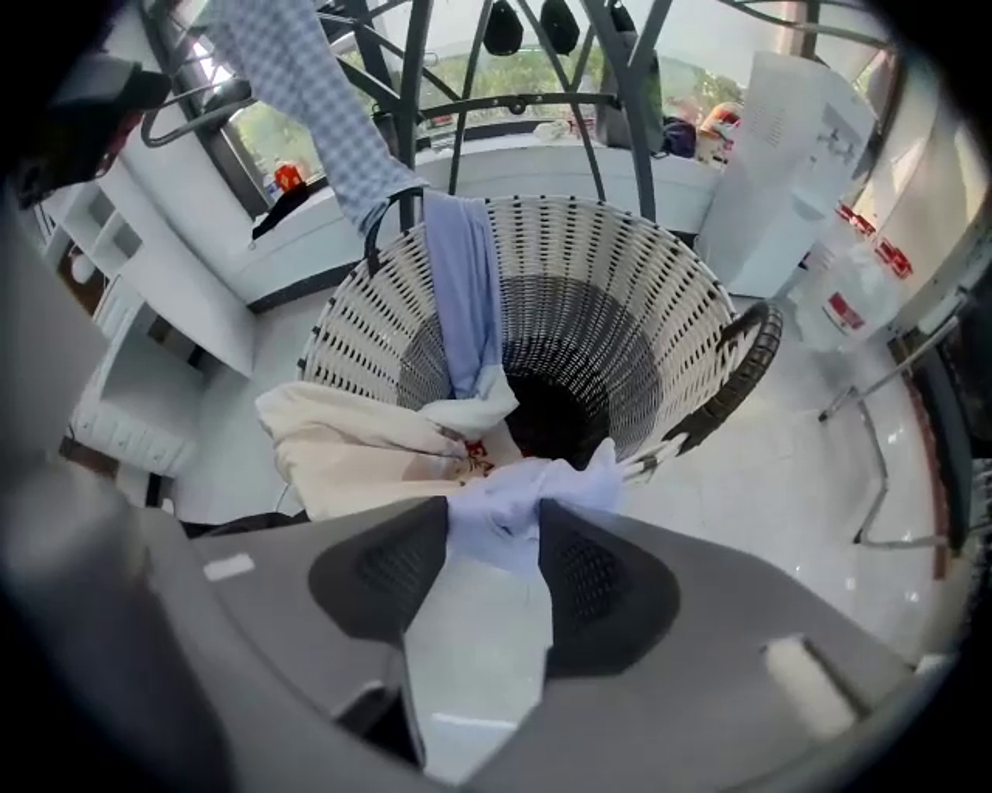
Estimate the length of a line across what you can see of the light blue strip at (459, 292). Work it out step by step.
Physical size ≈ 10.0 cm
Edge pixels: (436, 297), (499, 286)
Size in pixels = √((499 − 436)² + (297 − 286)²) = 64 px
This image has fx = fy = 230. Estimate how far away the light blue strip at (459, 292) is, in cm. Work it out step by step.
Depth = focal length × physical size / size in pixels = 230 × 10.0 / 64 = 35.9 cm
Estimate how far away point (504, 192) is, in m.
0.660
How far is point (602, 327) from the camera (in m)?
0.404
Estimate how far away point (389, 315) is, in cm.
29.6
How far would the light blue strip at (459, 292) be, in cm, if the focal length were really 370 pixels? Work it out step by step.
Depth = focal length × physical size / size in pixels = 370 × 10.0 / 64 = 57.8 cm
